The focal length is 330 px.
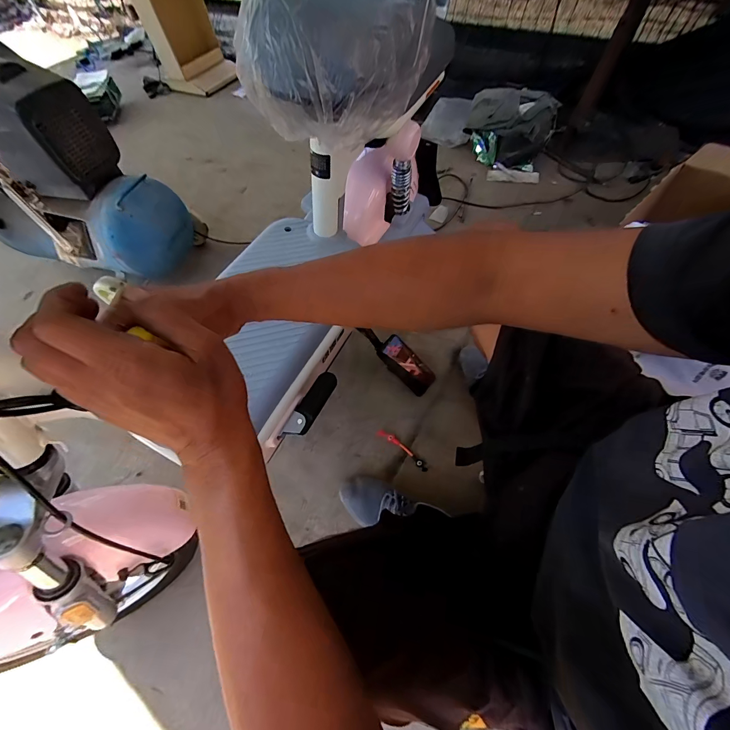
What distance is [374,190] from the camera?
0.804 meters

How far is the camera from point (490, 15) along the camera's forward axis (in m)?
1.222

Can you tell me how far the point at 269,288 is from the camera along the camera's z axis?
31.4 centimetres

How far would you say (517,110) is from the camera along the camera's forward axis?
44.15 inches

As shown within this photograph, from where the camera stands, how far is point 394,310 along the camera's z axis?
334mm

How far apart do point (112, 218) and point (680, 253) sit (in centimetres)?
108.8

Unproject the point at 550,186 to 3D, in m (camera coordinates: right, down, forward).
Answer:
(0.656, -0.630, 1.167)

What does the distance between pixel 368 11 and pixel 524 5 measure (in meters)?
1.179

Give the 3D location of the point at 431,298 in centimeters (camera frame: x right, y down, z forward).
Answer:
(6.4, -6.4, 32.0)

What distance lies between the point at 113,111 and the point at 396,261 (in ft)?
6.503

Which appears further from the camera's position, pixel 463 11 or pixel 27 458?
pixel 463 11

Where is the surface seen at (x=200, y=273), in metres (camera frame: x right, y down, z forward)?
(-0.663, -0.367, 1.331)

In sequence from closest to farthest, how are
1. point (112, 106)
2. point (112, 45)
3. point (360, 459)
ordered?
point (360, 459) → point (112, 106) → point (112, 45)

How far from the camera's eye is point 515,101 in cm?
113.0

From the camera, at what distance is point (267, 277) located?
31.1 centimetres

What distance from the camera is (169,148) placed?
1.559 meters

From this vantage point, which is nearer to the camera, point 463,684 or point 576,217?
point 463,684

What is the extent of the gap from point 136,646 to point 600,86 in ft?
6.485

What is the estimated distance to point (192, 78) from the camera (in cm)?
164.8

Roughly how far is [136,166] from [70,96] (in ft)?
3.181

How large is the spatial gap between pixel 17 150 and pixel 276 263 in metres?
0.642

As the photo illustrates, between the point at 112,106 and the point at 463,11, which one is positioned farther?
the point at 112,106

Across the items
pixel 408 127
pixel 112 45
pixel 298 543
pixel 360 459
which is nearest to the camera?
pixel 408 127
